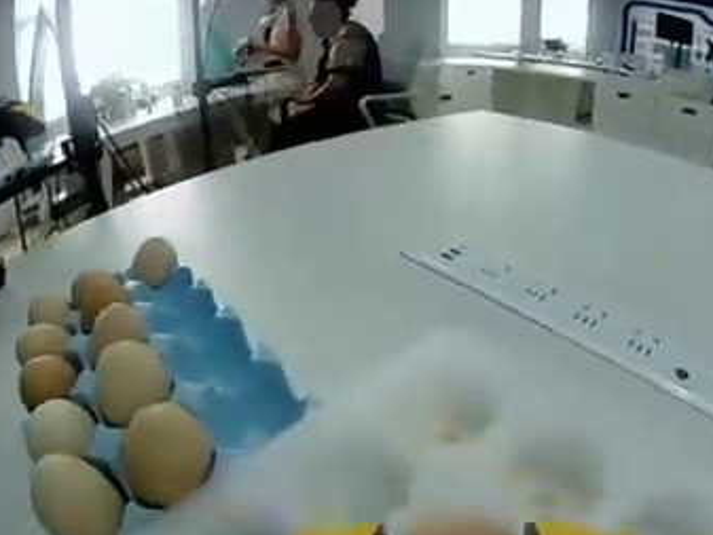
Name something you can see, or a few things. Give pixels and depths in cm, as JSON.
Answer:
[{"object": "long white power strip", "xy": [576, 333], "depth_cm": 24.6}, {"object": "desk", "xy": [472, 197], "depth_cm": 46.2}, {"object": "big white table", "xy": [411, 208], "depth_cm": 45.1}, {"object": "blurred white tray", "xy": [663, 514], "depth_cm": 10.7}, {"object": "blue egg tray", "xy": [216, 371], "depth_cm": 22.4}]

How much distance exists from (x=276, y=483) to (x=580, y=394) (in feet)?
0.516

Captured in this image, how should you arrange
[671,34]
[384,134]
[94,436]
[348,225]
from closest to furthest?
[94,436] → [348,225] → [384,134] → [671,34]

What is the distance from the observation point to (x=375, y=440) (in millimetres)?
158

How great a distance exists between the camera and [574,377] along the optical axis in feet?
0.702

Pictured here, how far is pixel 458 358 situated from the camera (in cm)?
19.7

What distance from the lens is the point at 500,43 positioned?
516.1 centimetres

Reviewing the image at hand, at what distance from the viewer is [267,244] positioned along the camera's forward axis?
1.338 feet

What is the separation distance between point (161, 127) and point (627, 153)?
1.996 meters

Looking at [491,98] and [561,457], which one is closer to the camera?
[561,457]

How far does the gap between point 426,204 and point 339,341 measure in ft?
0.767

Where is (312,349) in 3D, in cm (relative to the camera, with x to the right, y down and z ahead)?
(-2.8, 4.9, 26.5)

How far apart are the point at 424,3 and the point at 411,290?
4.390m

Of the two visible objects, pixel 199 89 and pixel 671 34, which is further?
pixel 671 34

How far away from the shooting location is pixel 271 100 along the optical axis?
2.018 metres

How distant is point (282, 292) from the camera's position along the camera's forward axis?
12.89 inches

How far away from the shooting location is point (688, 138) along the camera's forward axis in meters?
1.741

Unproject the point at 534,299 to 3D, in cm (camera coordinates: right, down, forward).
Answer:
(12.0, 2.1, 28.4)
